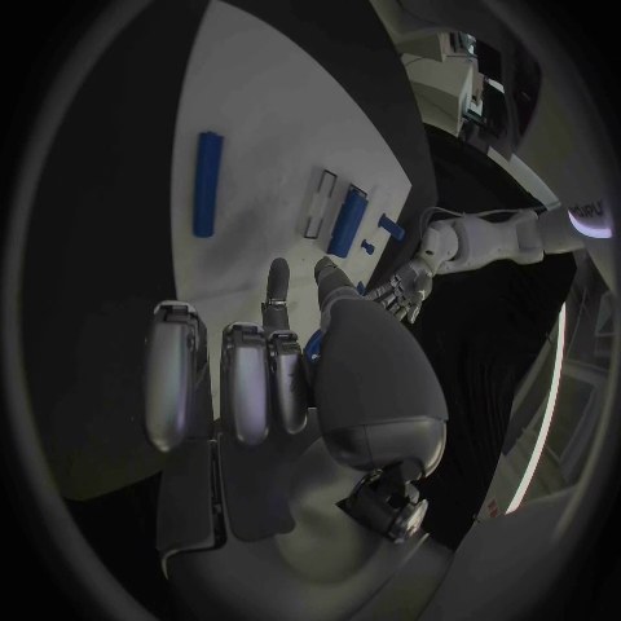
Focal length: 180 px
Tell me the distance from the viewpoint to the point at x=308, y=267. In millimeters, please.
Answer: I'd say 209mm.
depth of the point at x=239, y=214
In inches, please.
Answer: 4.6in or so.
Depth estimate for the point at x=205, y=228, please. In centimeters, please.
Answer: Depth: 9.1cm.
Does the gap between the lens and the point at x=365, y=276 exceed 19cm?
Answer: yes
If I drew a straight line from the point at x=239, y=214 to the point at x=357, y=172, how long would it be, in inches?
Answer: The distance is about 5.6in.
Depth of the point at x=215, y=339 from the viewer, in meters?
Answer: Around 0.163m.
